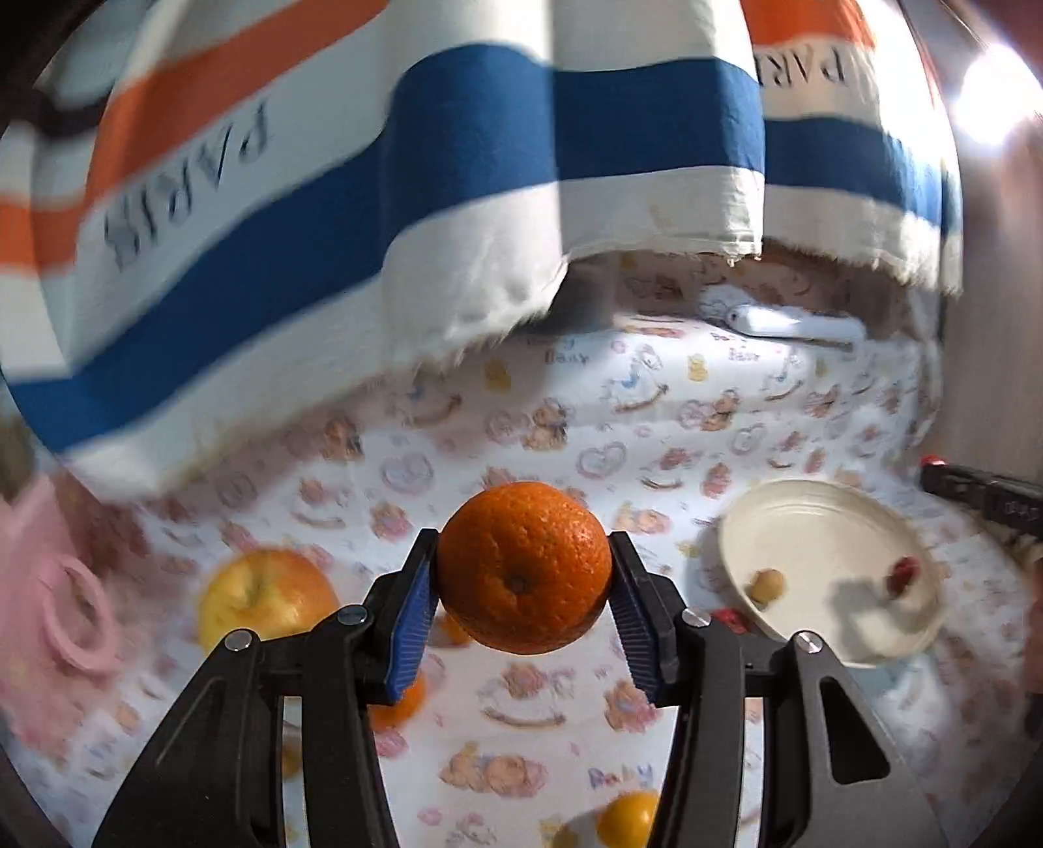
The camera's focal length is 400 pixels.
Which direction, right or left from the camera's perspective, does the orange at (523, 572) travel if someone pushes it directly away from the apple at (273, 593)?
right
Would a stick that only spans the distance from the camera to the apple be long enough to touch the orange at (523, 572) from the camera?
yes
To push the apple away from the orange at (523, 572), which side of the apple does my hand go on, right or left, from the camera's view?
right
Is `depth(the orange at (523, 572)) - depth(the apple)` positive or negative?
negative
